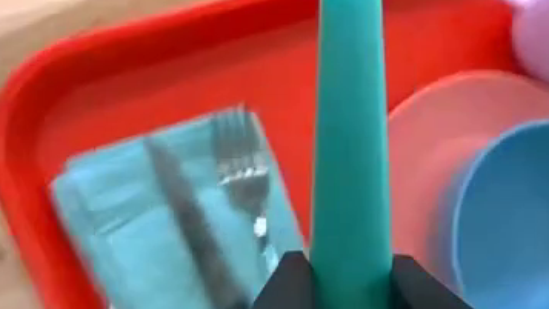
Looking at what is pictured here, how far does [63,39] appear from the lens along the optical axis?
0.314m

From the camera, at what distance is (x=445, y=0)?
373 mm

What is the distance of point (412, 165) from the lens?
342mm

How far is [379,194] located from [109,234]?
0.760 ft

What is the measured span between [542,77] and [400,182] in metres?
0.144

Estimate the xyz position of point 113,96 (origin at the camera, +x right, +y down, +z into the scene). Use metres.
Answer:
(-0.096, -0.034, 0.313)

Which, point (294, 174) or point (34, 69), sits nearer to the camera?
point (34, 69)

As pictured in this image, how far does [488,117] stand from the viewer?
35.7 centimetres

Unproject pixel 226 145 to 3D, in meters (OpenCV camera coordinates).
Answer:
(-0.029, -0.005, 0.319)

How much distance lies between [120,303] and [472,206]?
23.2 cm

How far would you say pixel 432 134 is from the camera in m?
0.346

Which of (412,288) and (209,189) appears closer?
(412,288)

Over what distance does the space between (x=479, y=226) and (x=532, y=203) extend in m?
0.044

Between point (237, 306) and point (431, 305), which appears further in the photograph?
point (237, 306)

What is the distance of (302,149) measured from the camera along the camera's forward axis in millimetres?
333

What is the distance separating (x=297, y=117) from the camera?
33.6cm

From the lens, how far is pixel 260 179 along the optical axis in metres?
0.320
